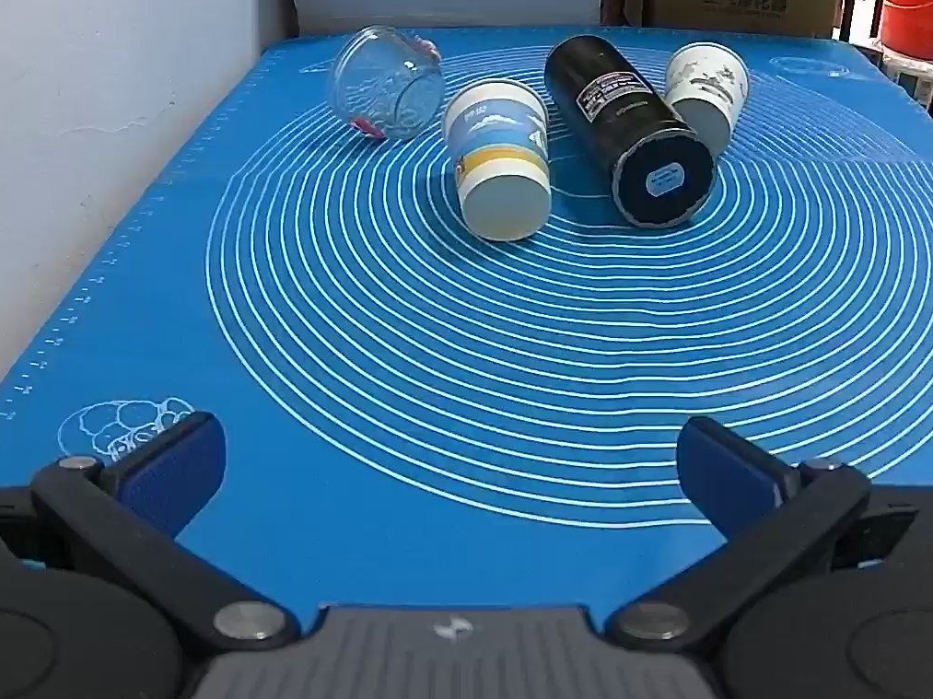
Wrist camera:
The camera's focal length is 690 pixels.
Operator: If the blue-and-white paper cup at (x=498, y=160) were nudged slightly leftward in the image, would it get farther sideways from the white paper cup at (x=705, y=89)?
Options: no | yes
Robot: yes
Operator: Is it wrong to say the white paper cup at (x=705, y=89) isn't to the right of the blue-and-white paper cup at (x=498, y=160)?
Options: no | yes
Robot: yes
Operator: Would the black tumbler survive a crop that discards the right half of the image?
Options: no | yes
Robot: no
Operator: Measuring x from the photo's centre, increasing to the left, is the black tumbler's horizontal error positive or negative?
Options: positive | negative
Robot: negative
